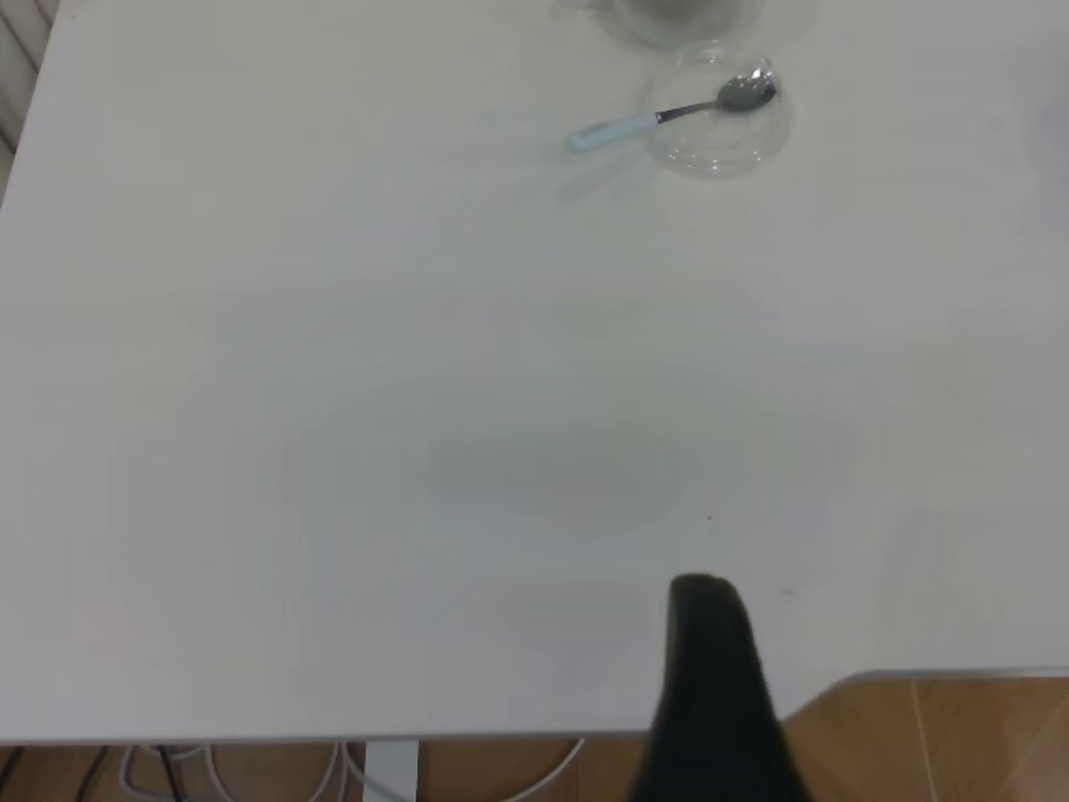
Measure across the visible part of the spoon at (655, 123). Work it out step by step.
Real span ≈ 12.2 cm
Endpoints: (576, 150), (774, 83)
Apparent span = sqrt((774 - 576)^2 + (150 - 83)^2) = 209 px
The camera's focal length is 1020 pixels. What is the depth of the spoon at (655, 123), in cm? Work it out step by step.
Depth = focal length * real span / apparent span = 1020 * 12.2 / 209 = 59.5 cm
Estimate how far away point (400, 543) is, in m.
0.478
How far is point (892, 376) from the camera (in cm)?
51.0
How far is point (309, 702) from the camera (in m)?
0.448
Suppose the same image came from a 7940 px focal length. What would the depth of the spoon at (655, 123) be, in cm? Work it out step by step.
Depth = focal length * real span / apparent span = 7940 * 12.2 / 209 = 463.5 cm
